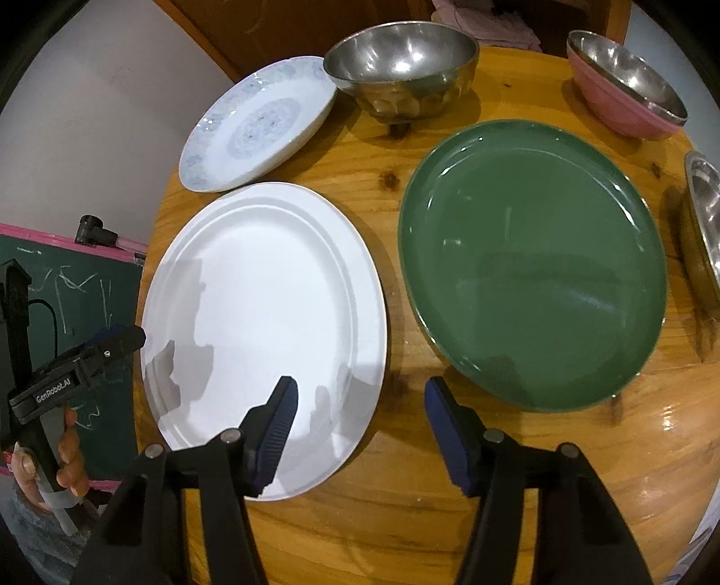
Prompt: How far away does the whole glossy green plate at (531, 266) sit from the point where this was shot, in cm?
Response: That's 13.1 centimeters.

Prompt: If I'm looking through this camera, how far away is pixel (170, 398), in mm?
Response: It's roughly 186 millimeters from the lens.

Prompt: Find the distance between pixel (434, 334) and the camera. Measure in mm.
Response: Maybe 128 millimeters.

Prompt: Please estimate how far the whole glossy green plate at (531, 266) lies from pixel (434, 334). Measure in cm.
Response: Estimated: 7.0 centimeters.

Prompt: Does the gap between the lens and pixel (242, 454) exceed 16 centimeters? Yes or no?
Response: No

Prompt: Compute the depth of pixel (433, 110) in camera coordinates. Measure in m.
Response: It's roughly 0.149 meters from the lens.

